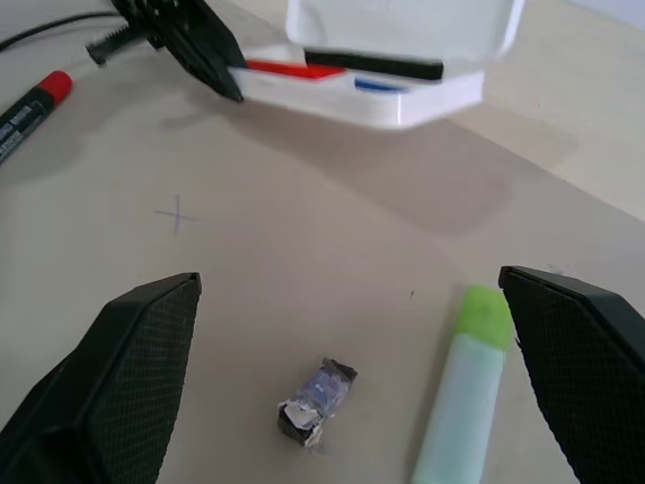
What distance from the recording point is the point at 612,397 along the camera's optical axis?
0.065 metres

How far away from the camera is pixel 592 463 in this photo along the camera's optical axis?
7.0 centimetres

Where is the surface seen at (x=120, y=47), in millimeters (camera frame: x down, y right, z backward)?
(-137, -143, -312)

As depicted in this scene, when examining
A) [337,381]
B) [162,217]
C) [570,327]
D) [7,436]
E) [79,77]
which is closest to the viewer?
[7,436]

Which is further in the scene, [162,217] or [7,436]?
[162,217]

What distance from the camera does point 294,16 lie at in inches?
14.63

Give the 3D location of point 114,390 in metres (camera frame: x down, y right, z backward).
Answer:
(0.020, -0.028, -0.060)

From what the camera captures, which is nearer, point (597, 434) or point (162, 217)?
point (597, 434)

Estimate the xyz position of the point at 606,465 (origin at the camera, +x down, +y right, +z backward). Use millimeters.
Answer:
(34, 43, -66)

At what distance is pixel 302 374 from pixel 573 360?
165 mm

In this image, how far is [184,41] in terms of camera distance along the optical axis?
0.991 feet

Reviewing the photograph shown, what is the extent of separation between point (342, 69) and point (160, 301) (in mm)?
298

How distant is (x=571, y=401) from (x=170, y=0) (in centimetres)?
31.7

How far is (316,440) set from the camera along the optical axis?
0.643ft

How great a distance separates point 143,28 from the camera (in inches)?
12.09

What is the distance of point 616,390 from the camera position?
65 millimetres

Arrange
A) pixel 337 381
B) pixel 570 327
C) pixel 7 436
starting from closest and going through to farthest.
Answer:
1. pixel 7 436
2. pixel 570 327
3. pixel 337 381

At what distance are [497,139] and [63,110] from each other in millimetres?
357

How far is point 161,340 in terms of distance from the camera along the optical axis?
0.256ft

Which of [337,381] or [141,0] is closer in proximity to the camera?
[337,381]

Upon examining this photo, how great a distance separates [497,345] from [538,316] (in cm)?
16.0

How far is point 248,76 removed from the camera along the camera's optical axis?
31.0 cm
